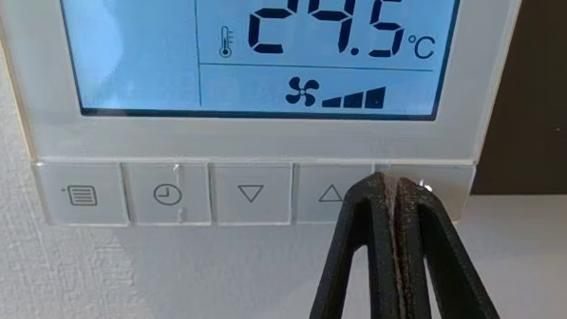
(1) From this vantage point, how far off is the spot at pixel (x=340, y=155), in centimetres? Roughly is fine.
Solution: 12 cm or so.
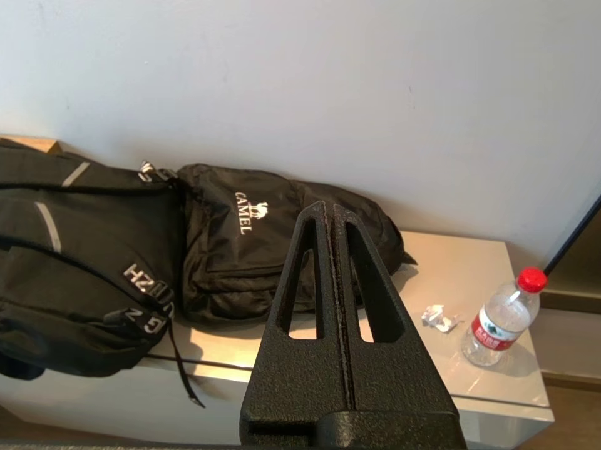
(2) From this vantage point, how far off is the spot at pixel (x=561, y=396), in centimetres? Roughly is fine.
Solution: 119 cm or so.
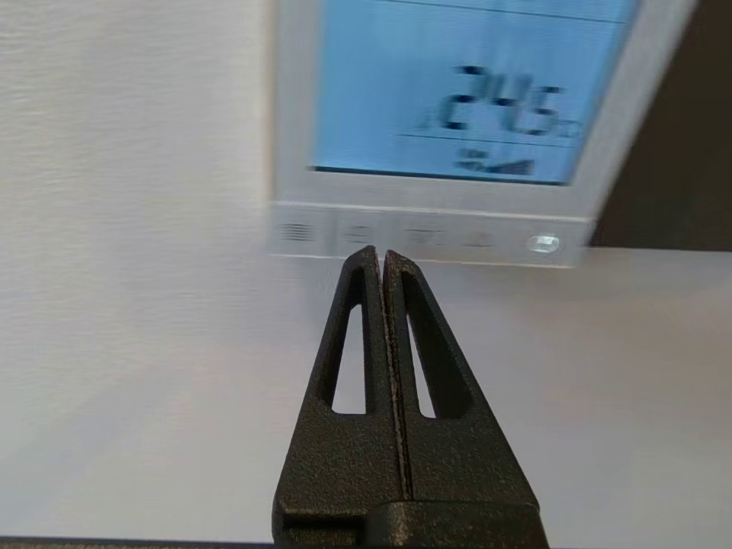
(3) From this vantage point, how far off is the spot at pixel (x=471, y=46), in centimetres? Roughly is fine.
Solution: 11 cm or so.
